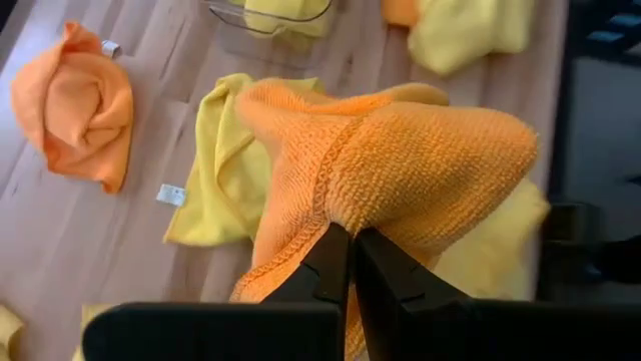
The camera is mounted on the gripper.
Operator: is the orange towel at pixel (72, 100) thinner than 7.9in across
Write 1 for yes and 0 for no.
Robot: 1
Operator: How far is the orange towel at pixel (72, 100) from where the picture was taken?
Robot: ~14.0in.
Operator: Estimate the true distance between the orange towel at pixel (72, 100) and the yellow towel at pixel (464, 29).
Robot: ~17.8in.
